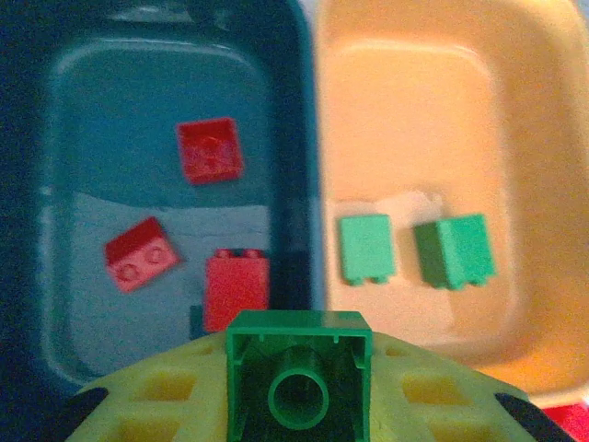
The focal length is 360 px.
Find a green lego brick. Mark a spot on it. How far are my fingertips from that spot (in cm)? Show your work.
Where the fingertips would meet: pixel (299, 352), depth ≈ 9.3 cm
Green lego brick: pixel (299, 364), depth ≈ 7.1 cm
Ahead = object depth - fingertip depth = 7.1 - 9.3 = -2.2 cm
Right of the fingertips ≈ 0.0 cm
Down from the fingertips ≈ -0.6 cm
Total distance = √(ahead² + right² + down²) = √((-2.2)² + 0.0² + (-0.6)²) = 2.3 cm
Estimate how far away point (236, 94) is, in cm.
23.3
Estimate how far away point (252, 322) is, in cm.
7.6
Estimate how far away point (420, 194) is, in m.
0.245
